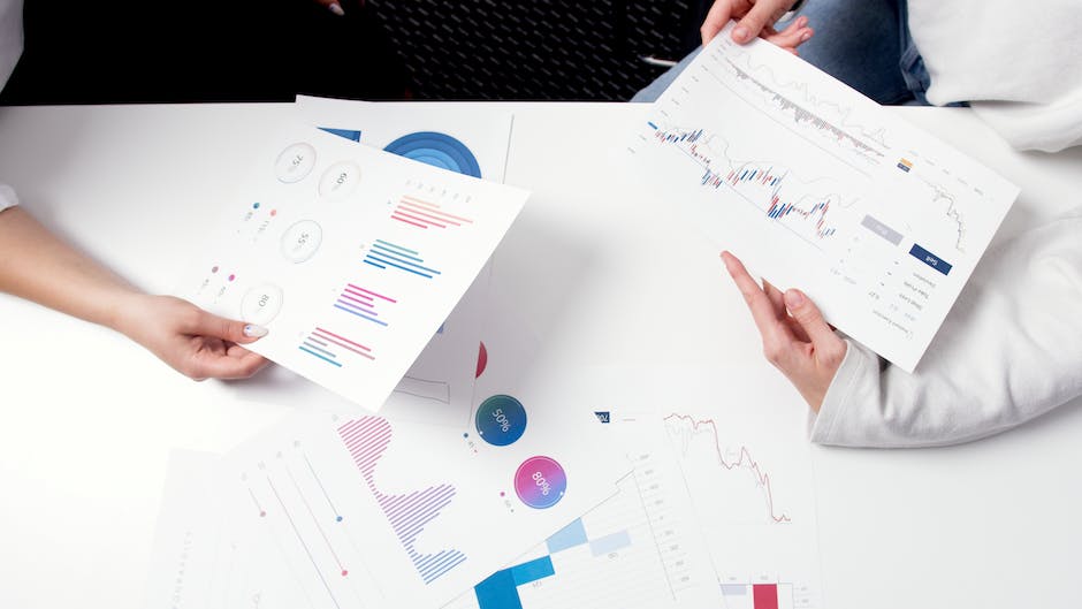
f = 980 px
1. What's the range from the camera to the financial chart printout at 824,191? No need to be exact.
~76 centimeters
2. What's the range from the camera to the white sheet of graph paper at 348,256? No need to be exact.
~76 centimeters
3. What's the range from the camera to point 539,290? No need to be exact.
~81 centimeters
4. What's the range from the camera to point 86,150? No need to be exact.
~86 centimeters
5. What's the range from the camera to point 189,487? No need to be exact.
~78 centimeters
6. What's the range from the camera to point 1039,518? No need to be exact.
~73 centimeters
